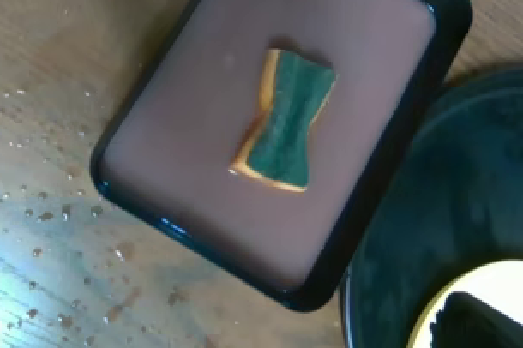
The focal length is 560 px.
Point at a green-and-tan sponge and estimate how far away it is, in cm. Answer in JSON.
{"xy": [294, 88], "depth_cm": 39.7}
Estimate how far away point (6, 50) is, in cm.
37.8
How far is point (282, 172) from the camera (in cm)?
39.2
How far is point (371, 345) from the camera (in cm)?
41.0
